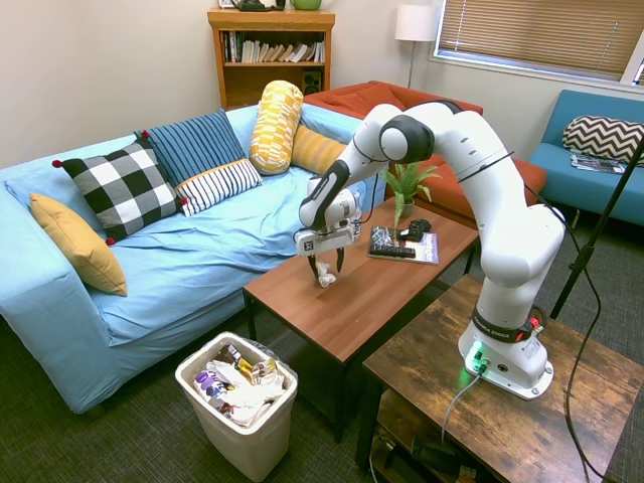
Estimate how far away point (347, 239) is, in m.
1.348
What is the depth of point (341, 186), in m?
1.035
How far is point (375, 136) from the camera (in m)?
0.942
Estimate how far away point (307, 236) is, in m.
1.290
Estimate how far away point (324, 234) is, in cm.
129.5
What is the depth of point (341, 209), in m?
1.164
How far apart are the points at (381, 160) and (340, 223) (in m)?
0.352
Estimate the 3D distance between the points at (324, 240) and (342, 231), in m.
0.069
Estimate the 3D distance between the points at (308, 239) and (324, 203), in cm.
23.9
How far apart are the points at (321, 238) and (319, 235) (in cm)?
1.9
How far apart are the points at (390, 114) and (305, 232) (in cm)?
50.9
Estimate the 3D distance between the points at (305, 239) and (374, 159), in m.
0.408
